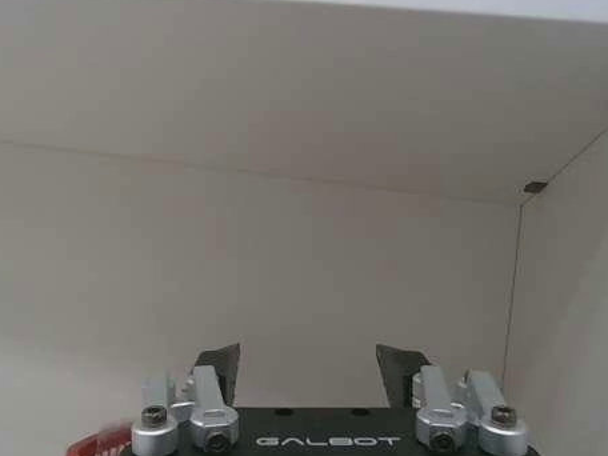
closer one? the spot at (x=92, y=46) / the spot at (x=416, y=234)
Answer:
The spot at (x=92, y=46) is nearer the lens.
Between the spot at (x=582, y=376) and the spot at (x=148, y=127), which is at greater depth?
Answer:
The spot at (x=148, y=127) is deeper.
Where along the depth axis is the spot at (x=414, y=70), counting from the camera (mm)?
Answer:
Roughly 247 mm.
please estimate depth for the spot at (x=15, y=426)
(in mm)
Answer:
The camera is 413 mm from the spot at (x=15, y=426).
